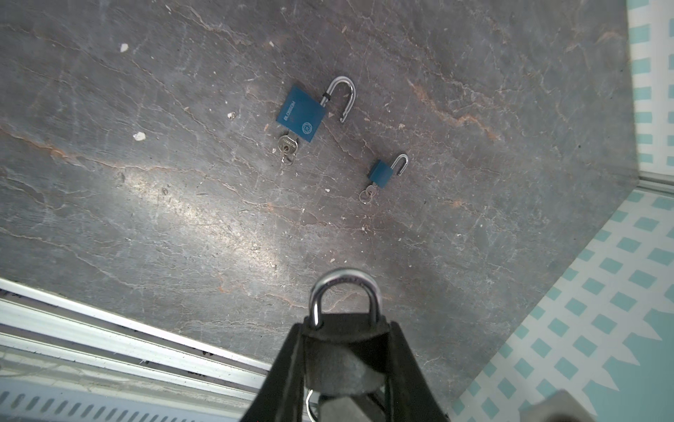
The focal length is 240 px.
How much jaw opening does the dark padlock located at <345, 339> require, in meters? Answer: Around 0.032 meters, I'd say.
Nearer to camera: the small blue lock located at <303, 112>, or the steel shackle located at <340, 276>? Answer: Closer: the steel shackle
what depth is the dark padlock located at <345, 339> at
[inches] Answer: About 3.3 inches.
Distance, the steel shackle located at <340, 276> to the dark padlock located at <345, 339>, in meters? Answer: 0.020 meters or so.
